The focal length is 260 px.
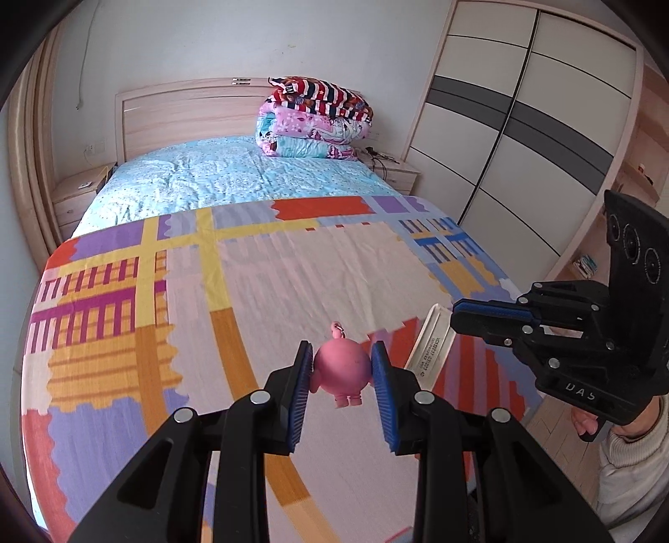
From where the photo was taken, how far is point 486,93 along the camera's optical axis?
1293 millimetres

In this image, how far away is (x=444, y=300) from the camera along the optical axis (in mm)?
341

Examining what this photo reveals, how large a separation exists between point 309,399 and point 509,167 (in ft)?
6.318

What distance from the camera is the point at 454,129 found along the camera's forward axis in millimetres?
1658

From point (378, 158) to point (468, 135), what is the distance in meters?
0.775

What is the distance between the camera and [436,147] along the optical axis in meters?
1.871

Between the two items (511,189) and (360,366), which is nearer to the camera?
(360,366)

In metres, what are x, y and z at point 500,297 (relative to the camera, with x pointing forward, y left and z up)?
(0.385, -0.277, -0.020)

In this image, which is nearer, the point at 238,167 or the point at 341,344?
the point at 341,344

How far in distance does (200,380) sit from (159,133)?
1.822m

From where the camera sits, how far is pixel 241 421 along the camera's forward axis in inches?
2.53

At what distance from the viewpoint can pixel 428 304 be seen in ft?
1.075

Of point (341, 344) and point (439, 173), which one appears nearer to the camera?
point (341, 344)

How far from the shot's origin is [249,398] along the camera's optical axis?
0.249 feet

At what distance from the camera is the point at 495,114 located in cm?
131.1

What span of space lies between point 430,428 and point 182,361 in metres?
0.220

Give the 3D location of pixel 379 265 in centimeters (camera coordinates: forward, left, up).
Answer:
(35.8, -5.4, 2.9)
